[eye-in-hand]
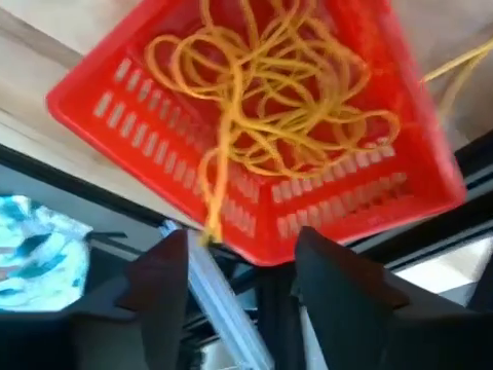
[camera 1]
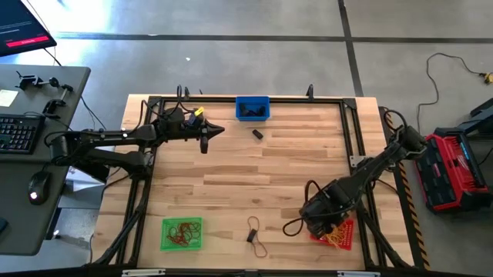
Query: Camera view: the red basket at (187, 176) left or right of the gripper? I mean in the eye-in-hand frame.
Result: Left
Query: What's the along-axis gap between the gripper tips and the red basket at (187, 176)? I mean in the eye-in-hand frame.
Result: Around 6.9 centimeters
